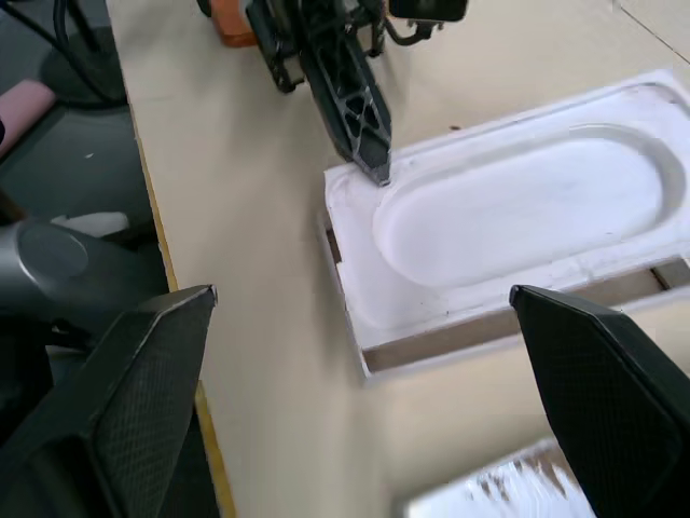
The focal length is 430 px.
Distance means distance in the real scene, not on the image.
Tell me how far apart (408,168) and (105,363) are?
17.3cm

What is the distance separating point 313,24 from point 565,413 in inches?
7.50

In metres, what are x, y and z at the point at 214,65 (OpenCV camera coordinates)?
(-0.099, -0.152, 0.332)

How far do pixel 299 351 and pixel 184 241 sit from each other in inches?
3.94

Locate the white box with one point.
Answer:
[475,335]

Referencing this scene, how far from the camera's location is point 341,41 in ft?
0.652

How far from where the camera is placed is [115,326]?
2.77 inches

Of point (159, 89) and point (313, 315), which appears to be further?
point (159, 89)

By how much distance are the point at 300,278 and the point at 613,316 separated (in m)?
0.171

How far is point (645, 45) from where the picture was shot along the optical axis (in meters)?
0.325

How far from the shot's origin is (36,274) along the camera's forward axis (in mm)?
330

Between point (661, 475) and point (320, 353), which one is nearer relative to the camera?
point (661, 475)

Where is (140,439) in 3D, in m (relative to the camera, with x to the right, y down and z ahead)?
(-0.030, 0.027, 0.063)

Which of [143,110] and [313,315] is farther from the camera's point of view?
[143,110]

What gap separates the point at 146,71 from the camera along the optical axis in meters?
0.332

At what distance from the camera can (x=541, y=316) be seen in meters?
0.090

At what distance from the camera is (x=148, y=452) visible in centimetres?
6.5

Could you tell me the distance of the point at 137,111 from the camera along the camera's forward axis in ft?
1.013
